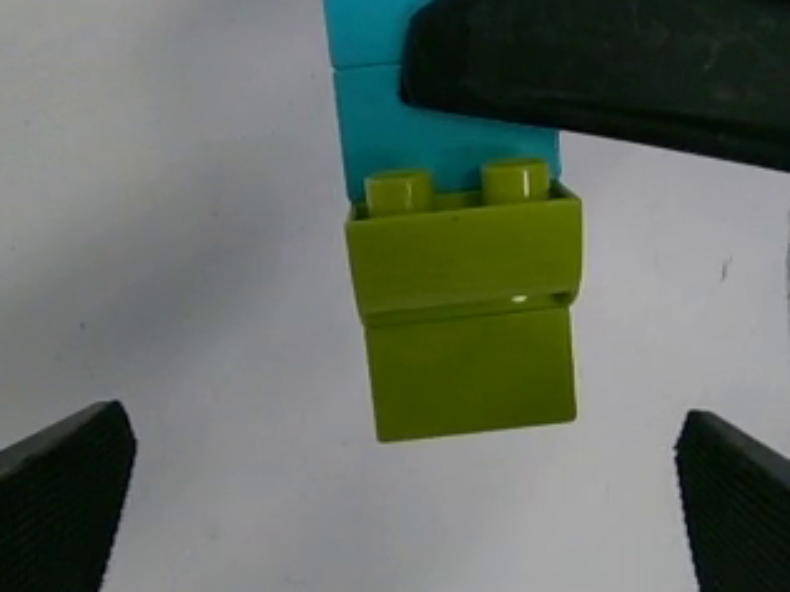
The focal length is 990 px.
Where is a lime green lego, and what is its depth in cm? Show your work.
Pixel: (467, 279)
Edges: (460, 194), (487, 429)
Size in the image = √((487 - 460)² + (429 - 194)²) = 237 px
Actual size ≈ 3.6 cm
Distance from the camera = focal length · actual size / size in the image = 990 · 3.6 / 237 = 15.0 cm
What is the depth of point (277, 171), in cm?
31.1
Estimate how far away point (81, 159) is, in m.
0.277
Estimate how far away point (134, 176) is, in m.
0.285
